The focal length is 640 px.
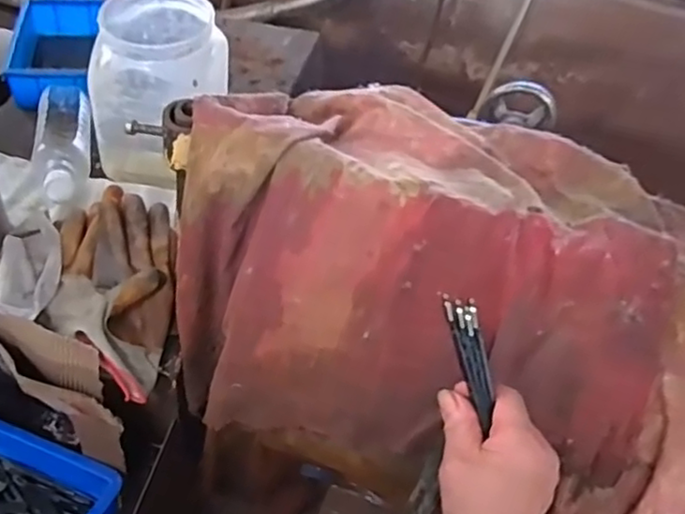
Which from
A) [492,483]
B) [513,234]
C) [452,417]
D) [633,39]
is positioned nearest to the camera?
[492,483]

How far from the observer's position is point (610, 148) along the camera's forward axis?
249.4 centimetres

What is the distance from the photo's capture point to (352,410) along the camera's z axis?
1.685 ft

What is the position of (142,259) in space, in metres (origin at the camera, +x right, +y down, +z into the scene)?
(-0.199, 0.002, 0.614)

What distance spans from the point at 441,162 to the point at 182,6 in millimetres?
353

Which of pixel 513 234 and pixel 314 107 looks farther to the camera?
pixel 314 107

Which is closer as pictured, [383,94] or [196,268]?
[196,268]

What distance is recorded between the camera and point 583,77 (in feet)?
7.923

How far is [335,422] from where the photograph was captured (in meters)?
0.521

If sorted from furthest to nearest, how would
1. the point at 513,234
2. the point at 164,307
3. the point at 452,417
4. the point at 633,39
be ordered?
the point at 633,39
the point at 164,307
the point at 513,234
the point at 452,417

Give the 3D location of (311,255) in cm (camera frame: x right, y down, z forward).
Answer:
(-2.7, 0.2, 50.3)

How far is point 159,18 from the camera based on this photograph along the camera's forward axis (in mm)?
769

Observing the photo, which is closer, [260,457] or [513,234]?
[513,234]

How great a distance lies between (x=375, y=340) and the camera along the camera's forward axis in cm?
50.1

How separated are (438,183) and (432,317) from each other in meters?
0.102

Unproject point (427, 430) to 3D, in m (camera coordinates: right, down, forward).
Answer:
(0.064, 0.137, 0.503)

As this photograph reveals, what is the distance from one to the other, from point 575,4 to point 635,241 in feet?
6.575

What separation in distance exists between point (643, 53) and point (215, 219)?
213.4 cm

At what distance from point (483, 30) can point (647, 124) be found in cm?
61.5

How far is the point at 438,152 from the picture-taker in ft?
1.958

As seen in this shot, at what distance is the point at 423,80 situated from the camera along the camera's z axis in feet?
7.815

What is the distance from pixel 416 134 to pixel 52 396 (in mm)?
403

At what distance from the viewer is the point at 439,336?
494mm
